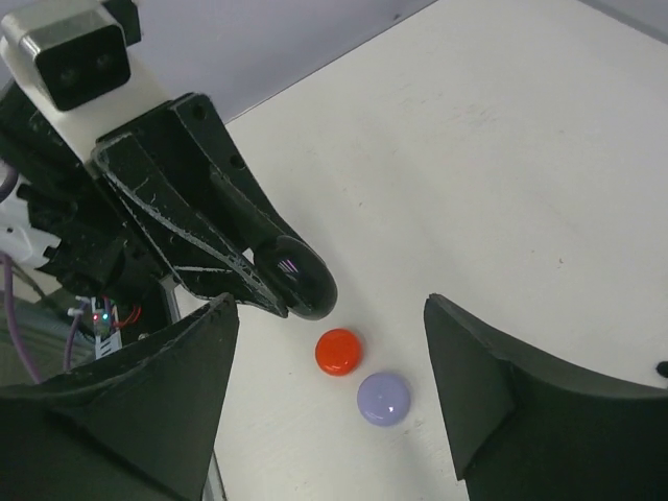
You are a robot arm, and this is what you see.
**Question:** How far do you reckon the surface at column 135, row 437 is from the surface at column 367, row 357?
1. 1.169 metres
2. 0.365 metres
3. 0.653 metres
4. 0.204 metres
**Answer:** 2.

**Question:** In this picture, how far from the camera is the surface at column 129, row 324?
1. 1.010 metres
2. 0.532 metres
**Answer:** 2.

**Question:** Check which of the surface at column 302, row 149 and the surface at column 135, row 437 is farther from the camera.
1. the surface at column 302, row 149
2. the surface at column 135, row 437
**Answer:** 1.

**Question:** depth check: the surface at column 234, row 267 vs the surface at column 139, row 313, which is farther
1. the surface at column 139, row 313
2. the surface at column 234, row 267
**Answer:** 1.

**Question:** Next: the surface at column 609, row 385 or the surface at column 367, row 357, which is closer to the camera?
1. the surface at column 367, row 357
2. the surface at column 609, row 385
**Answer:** 2.

